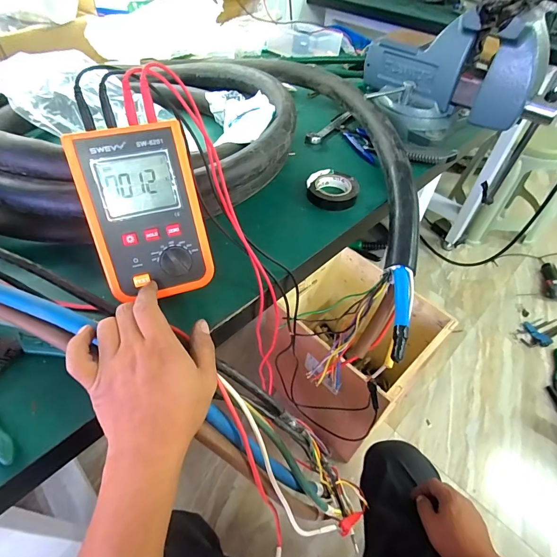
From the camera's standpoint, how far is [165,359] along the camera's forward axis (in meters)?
0.274

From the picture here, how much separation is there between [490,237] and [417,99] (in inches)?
55.15

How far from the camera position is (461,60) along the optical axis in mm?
554

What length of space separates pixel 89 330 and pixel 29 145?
0.225 metres

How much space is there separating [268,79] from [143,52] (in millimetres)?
361

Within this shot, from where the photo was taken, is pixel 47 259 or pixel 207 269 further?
pixel 47 259

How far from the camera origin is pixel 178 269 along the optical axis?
333 millimetres

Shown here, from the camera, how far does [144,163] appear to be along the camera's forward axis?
31.4cm

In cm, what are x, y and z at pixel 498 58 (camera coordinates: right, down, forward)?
(33.1, -33.1, 52.4)

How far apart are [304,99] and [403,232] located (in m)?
0.468

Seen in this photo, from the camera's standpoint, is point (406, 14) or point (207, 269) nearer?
point (207, 269)

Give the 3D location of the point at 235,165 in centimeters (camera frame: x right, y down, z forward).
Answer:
(-5.2, -13.7, 42.1)

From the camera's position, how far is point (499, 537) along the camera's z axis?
3.093 feet

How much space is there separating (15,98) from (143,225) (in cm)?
39.4

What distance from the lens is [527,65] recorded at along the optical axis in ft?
1.655

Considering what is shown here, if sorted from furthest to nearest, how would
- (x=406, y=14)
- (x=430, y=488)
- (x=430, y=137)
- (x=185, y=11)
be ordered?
(x=406, y=14) > (x=185, y=11) > (x=430, y=137) > (x=430, y=488)

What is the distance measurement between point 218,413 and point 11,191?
0.318m

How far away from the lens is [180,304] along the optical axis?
14.11 inches

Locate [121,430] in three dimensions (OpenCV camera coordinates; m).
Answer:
(-0.118, 0.114, 0.260)

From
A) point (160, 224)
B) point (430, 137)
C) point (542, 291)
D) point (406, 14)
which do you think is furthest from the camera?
point (542, 291)

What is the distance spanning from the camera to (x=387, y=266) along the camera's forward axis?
1.467 ft

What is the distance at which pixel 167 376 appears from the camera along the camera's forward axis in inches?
10.68

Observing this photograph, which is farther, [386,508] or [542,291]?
[542,291]
